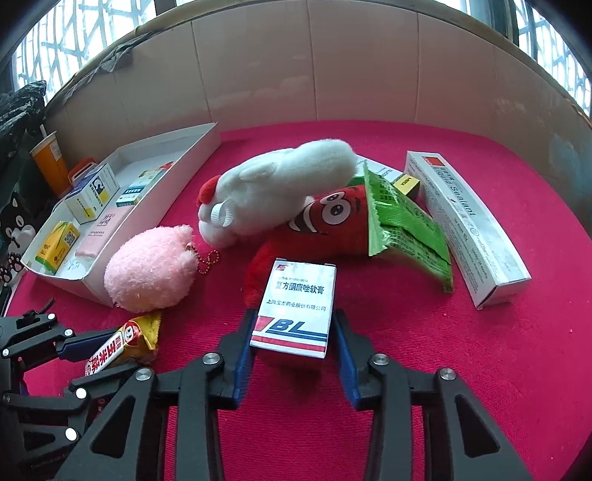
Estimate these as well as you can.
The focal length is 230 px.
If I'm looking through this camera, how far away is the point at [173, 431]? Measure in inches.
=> Approximately 3.2 inches
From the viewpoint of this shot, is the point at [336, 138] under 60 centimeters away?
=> Yes
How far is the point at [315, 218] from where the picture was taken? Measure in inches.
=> Approximately 5.4 inches
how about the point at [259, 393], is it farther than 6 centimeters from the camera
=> Yes
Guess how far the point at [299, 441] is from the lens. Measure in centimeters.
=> Approximately 8.0 centimeters
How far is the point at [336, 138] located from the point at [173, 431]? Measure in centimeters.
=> Approximately 37.1 centimeters
